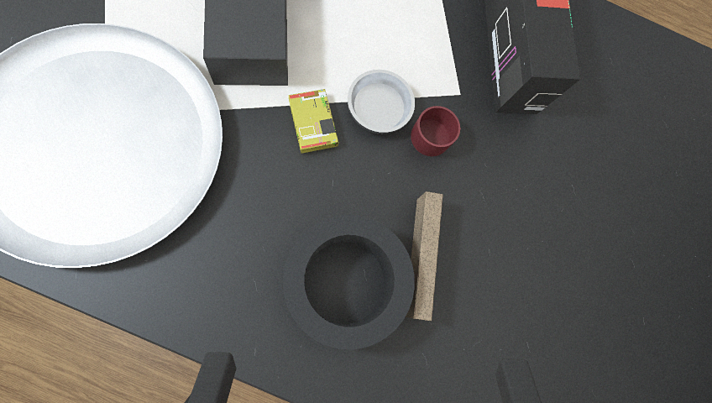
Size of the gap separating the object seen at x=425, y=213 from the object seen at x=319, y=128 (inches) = 4
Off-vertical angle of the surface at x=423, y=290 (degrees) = 90
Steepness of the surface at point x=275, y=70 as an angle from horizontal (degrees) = 90
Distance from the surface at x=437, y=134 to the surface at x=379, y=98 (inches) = 3
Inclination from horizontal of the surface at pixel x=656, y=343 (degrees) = 0
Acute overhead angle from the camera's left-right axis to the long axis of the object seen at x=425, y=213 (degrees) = 82
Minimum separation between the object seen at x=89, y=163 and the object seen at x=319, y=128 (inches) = 3
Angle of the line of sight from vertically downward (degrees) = 15
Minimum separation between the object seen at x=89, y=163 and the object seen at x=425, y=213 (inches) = 8
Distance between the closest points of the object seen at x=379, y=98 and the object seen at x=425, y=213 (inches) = 3
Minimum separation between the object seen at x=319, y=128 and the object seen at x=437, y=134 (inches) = 3
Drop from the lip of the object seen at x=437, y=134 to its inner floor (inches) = 1
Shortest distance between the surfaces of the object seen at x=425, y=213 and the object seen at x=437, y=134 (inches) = 2
